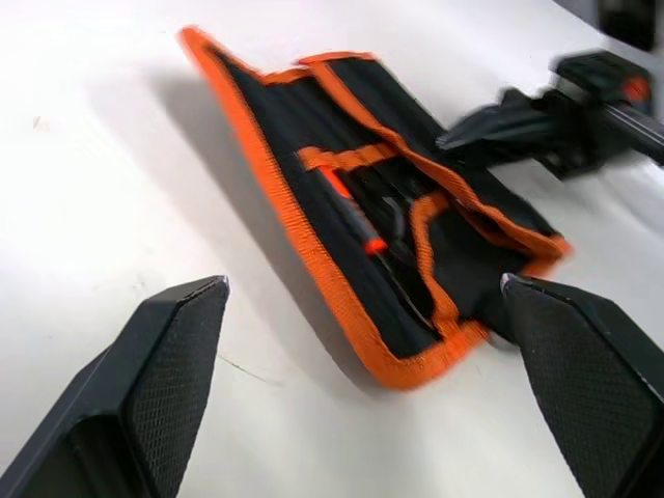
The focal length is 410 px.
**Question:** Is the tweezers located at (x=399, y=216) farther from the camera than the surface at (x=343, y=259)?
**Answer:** yes

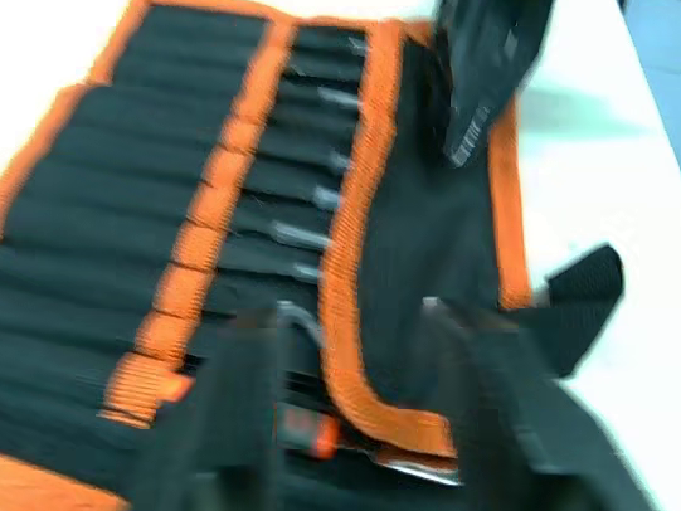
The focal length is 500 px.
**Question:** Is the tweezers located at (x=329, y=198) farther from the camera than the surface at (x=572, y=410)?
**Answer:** yes

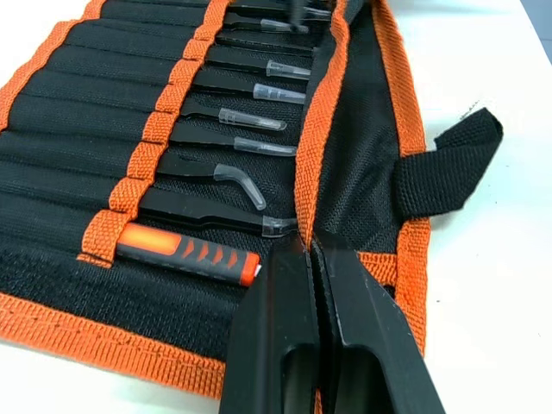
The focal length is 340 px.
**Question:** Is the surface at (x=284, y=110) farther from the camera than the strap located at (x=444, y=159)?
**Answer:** yes

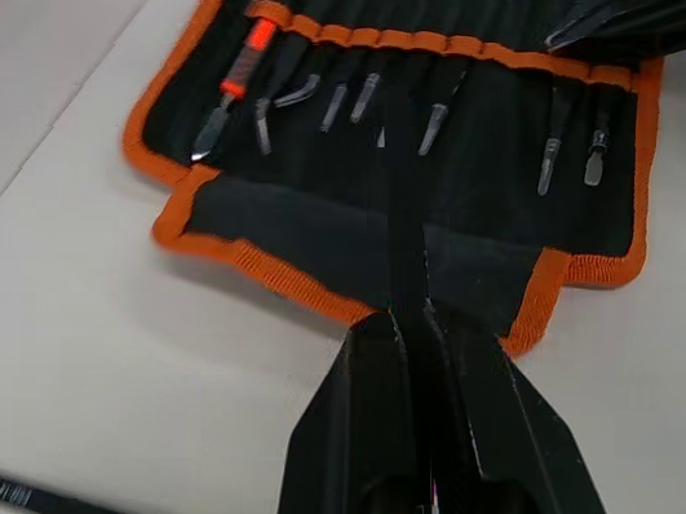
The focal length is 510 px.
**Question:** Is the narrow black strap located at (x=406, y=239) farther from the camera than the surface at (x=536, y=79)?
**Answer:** no

